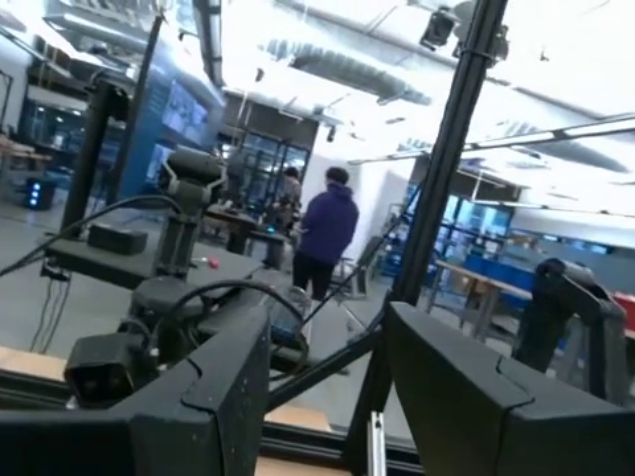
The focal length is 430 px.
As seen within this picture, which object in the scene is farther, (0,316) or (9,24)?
(9,24)

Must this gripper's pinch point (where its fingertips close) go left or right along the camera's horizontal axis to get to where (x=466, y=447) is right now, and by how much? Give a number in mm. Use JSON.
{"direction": "right", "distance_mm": 22}

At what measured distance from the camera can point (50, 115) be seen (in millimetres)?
4706

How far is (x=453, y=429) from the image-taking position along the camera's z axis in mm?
75

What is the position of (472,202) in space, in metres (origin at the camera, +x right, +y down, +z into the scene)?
(1.769, -0.401, 5.056)

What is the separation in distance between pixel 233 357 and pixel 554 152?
5.183m

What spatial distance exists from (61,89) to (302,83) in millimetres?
2784

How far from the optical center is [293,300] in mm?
1264

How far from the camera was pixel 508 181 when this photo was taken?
16.376ft

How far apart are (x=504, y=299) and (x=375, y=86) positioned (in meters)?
2.661

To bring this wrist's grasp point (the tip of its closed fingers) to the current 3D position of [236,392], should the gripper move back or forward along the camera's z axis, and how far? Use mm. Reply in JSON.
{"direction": "back", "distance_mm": 42}

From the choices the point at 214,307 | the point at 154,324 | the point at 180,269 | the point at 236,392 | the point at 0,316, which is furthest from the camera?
the point at 0,316

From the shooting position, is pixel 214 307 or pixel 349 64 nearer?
pixel 214 307

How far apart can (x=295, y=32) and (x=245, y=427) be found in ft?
14.496

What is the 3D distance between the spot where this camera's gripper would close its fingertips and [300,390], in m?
0.570

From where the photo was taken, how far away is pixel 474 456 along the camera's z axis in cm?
6.8

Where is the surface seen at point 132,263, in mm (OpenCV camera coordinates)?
(-437, 61, 980)

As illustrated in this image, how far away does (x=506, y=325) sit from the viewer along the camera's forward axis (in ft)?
15.616

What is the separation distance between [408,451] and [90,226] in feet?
2.802

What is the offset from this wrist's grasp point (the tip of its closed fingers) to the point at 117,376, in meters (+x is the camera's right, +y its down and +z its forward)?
(-0.156, 0.087, 0.208)

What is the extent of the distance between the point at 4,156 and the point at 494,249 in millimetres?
5610

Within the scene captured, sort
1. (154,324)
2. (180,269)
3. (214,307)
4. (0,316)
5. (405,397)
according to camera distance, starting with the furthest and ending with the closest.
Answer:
1. (0,316)
2. (214,307)
3. (180,269)
4. (154,324)
5. (405,397)

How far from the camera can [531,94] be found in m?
4.147

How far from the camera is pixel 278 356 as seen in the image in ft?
2.960

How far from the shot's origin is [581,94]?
12.762ft

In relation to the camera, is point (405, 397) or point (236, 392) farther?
point (405, 397)

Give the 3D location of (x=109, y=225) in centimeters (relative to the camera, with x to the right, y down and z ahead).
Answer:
(-51.7, -3.1, 102.4)
